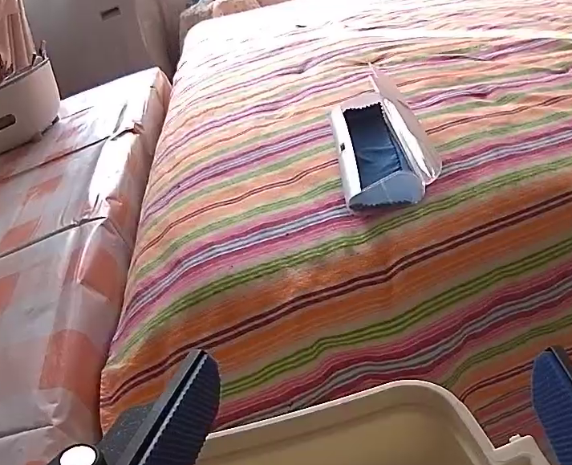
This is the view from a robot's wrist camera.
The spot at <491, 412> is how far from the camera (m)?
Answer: 0.33 meters, roughly.
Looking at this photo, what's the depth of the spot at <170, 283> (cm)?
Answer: I'd estimate 33 centimeters.
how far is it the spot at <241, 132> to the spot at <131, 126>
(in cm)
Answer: Looks like 24 centimeters.
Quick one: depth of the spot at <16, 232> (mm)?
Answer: Depth: 485 millimeters.
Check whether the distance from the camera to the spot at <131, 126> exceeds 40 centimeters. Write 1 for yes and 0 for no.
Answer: 1
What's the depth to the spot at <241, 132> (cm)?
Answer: About 51 centimeters from the camera.
